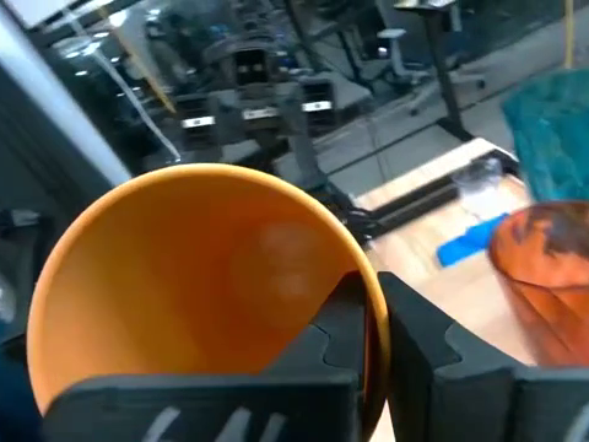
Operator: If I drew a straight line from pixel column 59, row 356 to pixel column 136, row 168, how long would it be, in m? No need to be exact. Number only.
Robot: 3.85
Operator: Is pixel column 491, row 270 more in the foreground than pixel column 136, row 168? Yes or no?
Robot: Yes
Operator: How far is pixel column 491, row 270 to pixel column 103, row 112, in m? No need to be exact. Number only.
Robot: 3.73
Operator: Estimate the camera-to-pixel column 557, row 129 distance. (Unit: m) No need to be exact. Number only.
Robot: 0.29
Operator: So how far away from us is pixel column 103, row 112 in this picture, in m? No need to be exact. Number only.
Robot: 3.51
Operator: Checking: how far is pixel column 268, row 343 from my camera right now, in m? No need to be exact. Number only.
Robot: 0.15
